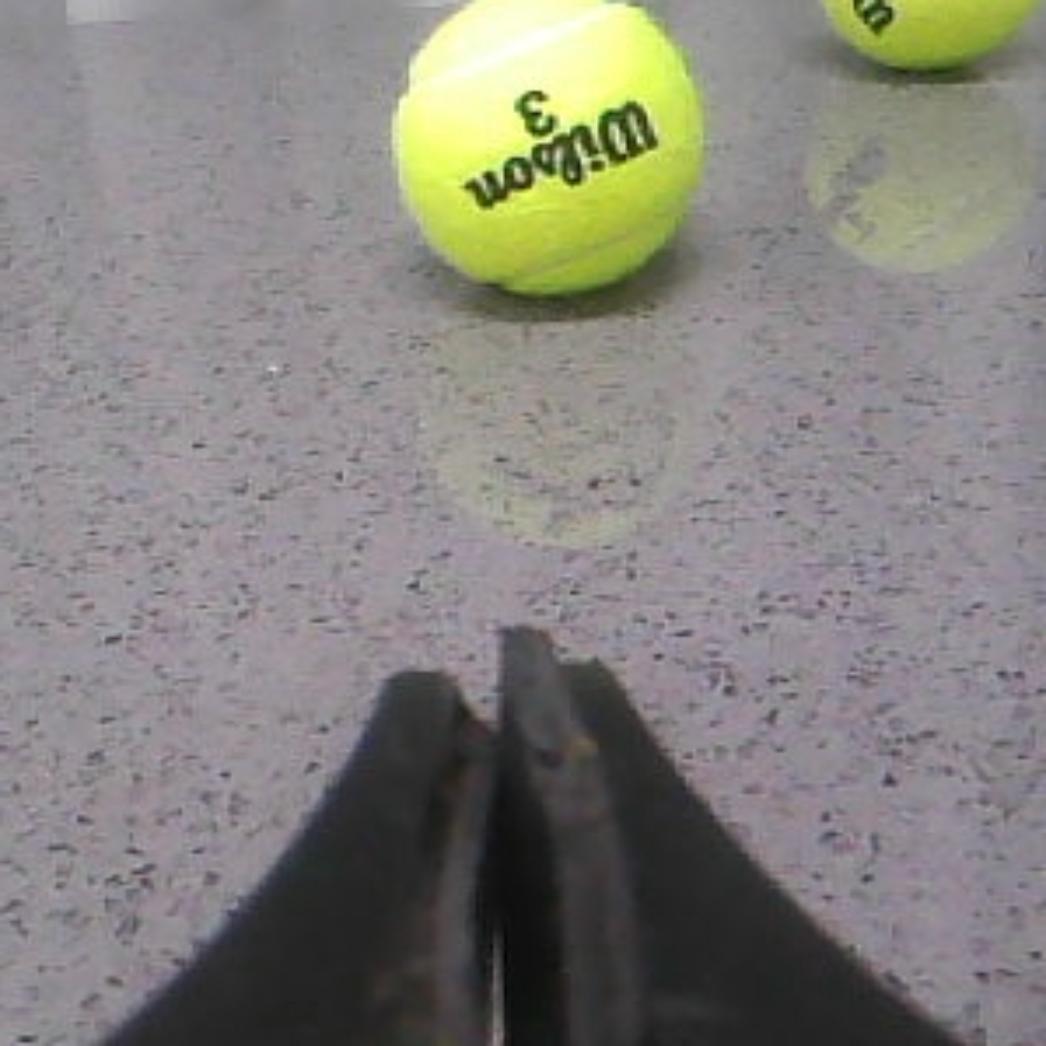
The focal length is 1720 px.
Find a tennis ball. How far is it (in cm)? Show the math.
Pixel: (550, 117)
Endpoints: (393, 136), (701, 136)
Size in the image = 701 − 393 = 308 px
Physical size ≈ 6.2 cm
Distance from the camera = focal length × physical size / size in the image = 1720 × 6.2 / 308 = 34.6 cm
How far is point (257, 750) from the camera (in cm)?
23.8
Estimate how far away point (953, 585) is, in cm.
26.5
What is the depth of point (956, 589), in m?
0.264
